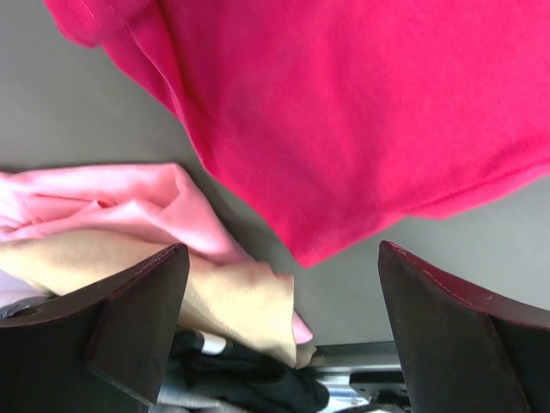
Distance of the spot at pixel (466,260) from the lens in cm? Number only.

17.0

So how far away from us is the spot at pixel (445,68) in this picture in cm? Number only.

10.7

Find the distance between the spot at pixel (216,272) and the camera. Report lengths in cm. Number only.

17.0

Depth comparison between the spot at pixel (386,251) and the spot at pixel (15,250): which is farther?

spot at pixel (15,250)

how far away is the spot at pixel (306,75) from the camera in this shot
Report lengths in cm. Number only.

12.1

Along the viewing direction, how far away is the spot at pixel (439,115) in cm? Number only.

11.8

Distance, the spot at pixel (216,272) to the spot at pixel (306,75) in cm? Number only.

10.3

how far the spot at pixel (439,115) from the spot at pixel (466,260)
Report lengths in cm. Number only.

8.8

